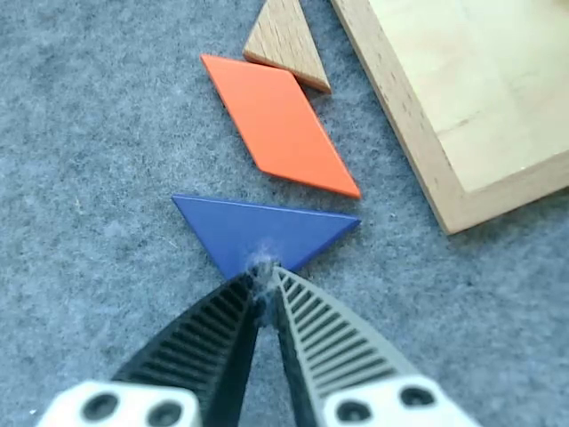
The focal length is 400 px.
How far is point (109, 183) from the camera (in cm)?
15.6
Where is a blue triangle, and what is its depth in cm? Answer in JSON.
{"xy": [242, 235], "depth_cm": 13.4}
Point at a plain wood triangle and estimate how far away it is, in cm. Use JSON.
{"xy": [281, 42], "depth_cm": 13.8}
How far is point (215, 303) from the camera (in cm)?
10.6
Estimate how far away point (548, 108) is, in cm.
12.4
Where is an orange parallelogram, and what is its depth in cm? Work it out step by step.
Location: (289, 144)
Edge pixels: (247, 145), (311, 108)
Apparent span = sqrt((311 - 247)**2 + (145 - 108)**2) = 74 px
Physical span ~ 2.5 cm
Depth = focal length * physical span / apparent span = 400 * 2.5 / 74 = 13.5 cm
